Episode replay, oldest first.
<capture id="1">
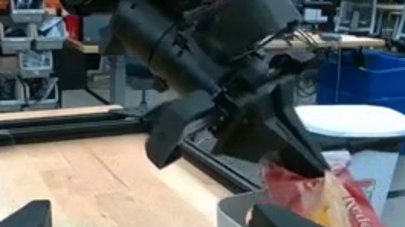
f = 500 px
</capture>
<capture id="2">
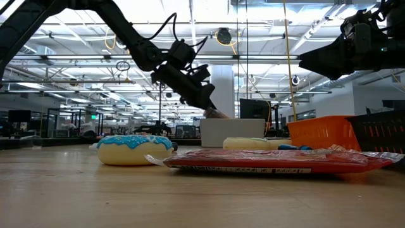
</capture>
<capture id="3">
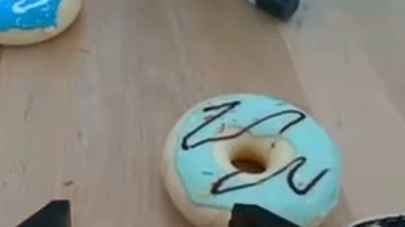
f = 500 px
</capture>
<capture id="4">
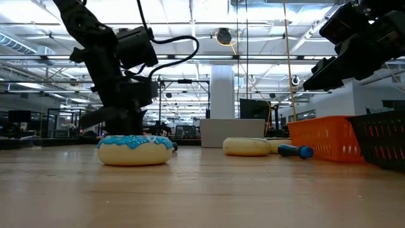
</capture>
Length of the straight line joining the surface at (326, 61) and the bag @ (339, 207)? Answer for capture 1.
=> 277.5 centimeters.
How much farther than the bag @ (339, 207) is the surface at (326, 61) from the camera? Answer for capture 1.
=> 268.8 centimeters.
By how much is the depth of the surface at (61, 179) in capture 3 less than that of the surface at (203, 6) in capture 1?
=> 14.4 centimeters.
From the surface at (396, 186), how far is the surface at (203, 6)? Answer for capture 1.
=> 260.1 centimeters.
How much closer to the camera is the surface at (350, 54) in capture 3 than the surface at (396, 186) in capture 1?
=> 243.1 centimeters.
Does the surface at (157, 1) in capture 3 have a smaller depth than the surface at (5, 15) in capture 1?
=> Yep.
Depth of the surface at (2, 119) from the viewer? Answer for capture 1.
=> 76.3 centimeters.
